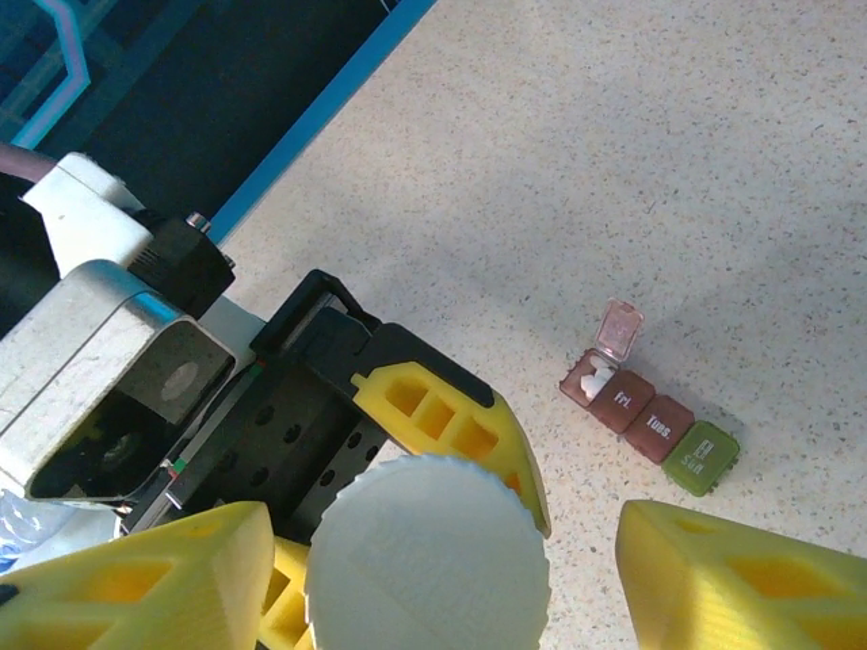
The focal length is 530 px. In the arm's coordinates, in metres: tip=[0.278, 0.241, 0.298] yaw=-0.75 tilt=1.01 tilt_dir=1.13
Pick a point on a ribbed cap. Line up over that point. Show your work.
Ribbed cap: pixel (427, 561)
Where the gripper would land: (443, 527)
Error right in the image ≈ -0.001 m
Error up in the image ≈ -0.006 m
Image right, in the arm's axes = (cos(yaw), sin(yaw)) = (cos(-0.75), sin(-0.75)) = (0.732, -0.682)
Image up, in the arm's axes = (-sin(yaw), cos(yaw)) = (0.682, 0.732)
Move = error right × image right + error up × image up = -0.001 × (0.732, -0.682) + (-0.006) × (0.682, 0.732) = (-0.005, -0.004) m
Goal = tip + move = (0.278, 0.241) + (-0.005, -0.004) = (0.273, 0.237) m
Length of the move = √((-0.005)² + (-0.004)²) = 0.006 m
Already lined up (within 0.02 m)? 0.006 < 0.02, so yes
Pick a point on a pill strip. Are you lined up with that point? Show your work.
Pill strip: pixel (650, 410)
Where the gripper would land: (443, 527)
Error right in the image ≈ 0.021 m
Error up in the image ≈ 0.098 m
Image right, in the arm's axes = (cos(yaw), sin(yaw)) = (cos(-0.75), sin(-0.75)) = (0.732, -0.682)
Image up, in the arm's axes = (-sin(yaw), cos(yaw)) = (0.682, 0.732)
Move = error right × image right + error up × image up = 0.021 × (0.732, -0.682) + 0.098 × (0.682, 0.732) = (0.082, 0.057) m
Goal = tip + move = (0.278, 0.241) + (0.082, 0.057) = (0.360, 0.298) m
Length of the move = √(0.082² + 0.057²) = 0.100 m
Lined up (within 0.02 m)? 0.100 ≥ 0.02, so no
